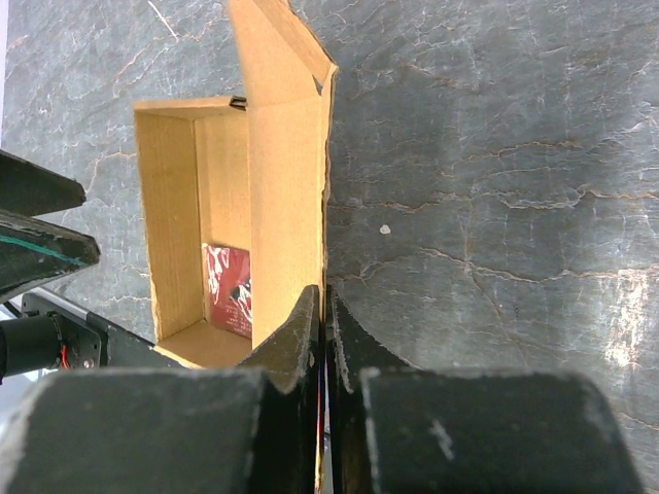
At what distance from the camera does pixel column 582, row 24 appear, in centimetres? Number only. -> 20.2
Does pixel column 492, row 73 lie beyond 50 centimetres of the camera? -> no
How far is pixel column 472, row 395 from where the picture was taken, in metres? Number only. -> 0.033
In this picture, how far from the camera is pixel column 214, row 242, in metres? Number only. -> 0.316
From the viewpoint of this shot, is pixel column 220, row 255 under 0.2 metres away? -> no
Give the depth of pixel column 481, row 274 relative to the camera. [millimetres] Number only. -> 229
